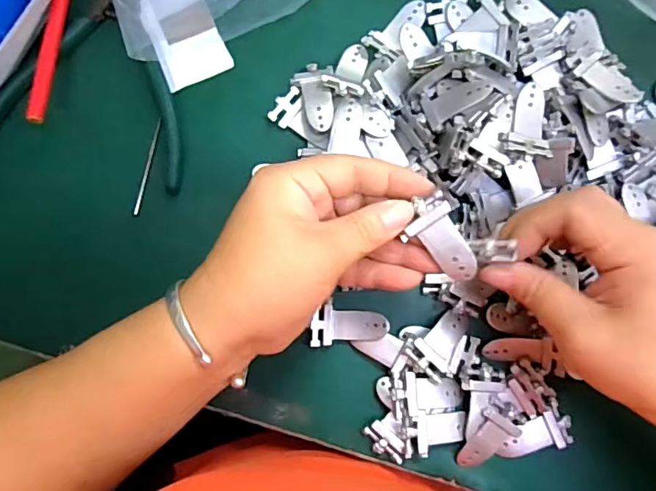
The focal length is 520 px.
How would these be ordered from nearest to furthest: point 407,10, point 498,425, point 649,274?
point 649,274 < point 498,425 < point 407,10

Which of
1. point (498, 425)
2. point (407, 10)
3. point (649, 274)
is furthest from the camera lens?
point (407, 10)

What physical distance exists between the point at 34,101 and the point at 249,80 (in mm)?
122

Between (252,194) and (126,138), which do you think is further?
(126,138)

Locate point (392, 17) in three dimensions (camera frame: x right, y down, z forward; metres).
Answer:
(0.041, -0.144, 0.330)

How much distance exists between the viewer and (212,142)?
12.68 inches

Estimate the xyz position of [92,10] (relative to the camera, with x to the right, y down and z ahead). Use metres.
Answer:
(-0.142, -0.142, 0.316)

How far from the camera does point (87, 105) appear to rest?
0.314m

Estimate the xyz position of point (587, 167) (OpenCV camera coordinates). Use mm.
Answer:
(153, -46, 310)

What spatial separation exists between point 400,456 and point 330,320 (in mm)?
88

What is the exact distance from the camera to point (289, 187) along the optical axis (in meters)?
0.233

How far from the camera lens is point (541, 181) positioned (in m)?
0.313

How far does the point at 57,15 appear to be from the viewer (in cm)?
30.8

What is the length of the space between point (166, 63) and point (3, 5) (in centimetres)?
9.1

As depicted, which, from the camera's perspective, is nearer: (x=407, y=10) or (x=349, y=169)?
(x=349, y=169)

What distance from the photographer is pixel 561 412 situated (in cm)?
31.0

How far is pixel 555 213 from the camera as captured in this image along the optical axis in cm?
23.8

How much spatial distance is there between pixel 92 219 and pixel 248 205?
13.7 centimetres

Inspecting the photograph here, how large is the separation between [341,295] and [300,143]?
96 mm

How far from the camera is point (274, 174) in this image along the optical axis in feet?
0.775

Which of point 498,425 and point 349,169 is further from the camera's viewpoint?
point 498,425

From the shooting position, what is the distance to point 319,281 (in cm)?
22.6

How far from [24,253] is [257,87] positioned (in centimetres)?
17.6
